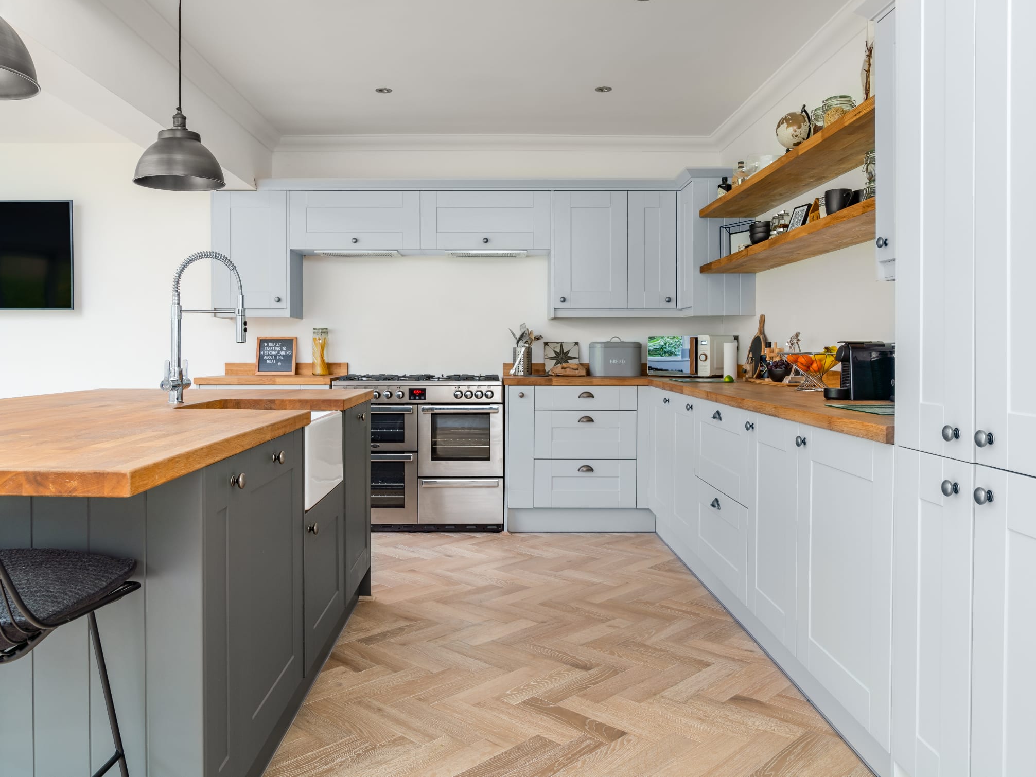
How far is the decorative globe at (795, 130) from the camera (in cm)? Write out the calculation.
Edges: (790, 112), (790, 150)
Actual size: about 16.5 cm
Size in the image = 150 - 112 = 38 px
Focal length: about 680 px
Distance from the camera = focal length * actual size / size in the image = 680 * 16.5 / 38 = 295.3 cm
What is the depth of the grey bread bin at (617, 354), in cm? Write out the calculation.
Edges: (589, 356), (640, 356)
Actual size: about 33.5 cm
Size in the image = 640 - 589 = 51 px
Distance from the camera = focal length * actual size / size in the image = 680 * 33.5 / 51 = 446.7 cm
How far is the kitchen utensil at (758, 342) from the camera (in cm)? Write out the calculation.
Edges: (762, 314), (753, 377)
Actual size: about 38.1 cm
Size in the image = sqrt((762 - 753)^2 + (377 - 314)^2) = 64 px
Distance from the camera = focal length * actual size / size in the image = 680 * 38.1 / 64 = 404.8 cm
